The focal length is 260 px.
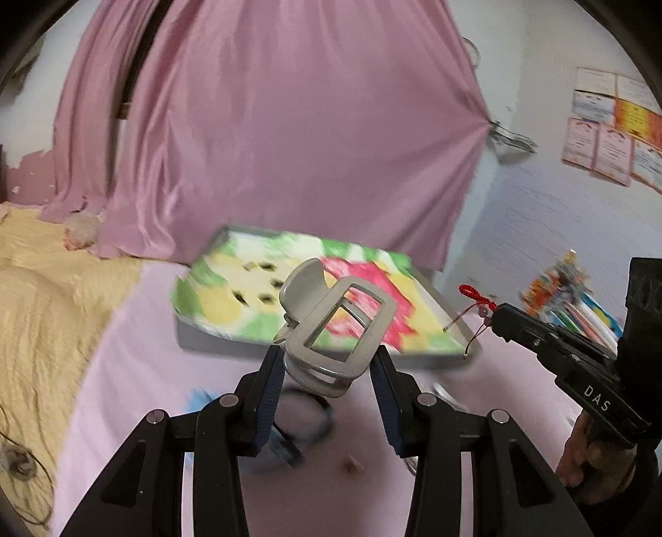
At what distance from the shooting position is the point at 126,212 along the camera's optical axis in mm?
662

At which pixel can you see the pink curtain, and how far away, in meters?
[290, 124], 0.794 meters

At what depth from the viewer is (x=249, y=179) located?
846mm

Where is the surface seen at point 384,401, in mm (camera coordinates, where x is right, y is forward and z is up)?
(22, 89, -43)

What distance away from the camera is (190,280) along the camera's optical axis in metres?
0.235

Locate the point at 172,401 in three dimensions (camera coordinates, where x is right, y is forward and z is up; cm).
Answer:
(-11.8, 15.3, -8.6)

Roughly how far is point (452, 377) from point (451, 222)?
1.100 m

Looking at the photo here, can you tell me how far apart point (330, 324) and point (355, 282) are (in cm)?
15.5

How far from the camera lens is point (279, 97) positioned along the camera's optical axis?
0.730m

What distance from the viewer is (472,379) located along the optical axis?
279 mm

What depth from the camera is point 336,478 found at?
0.474 ft

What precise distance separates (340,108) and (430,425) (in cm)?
104.2

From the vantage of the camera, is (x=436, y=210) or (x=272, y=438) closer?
(x=272, y=438)

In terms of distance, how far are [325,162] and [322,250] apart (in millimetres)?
640

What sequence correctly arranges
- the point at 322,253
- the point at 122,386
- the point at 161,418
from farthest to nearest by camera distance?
1. the point at 322,253
2. the point at 122,386
3. the point at 161,418

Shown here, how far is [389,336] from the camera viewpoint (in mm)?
305

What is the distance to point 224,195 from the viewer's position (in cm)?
82.6

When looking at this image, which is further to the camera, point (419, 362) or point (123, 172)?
point (123, 172)

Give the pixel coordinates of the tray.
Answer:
(430, 351)
